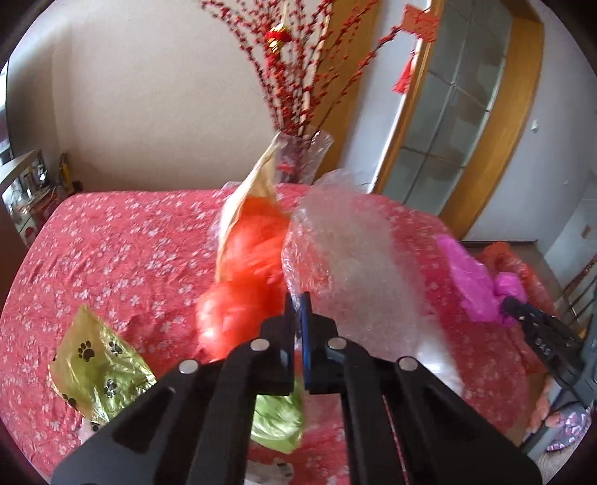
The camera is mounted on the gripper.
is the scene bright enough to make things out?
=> yes, it's well lit
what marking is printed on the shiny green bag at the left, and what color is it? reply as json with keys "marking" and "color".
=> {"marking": "paw prints", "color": "black"}
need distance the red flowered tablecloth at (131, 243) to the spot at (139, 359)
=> 14.1 cm.
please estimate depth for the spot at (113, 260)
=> 18.7 cm.
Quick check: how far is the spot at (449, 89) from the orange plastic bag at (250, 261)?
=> 151.3 cm.
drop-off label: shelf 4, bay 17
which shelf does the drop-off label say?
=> shelf 4
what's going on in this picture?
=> a black gripper reaches over a cloth-covered table with several colorful plastic bags and a vase of red decorative branches on it.
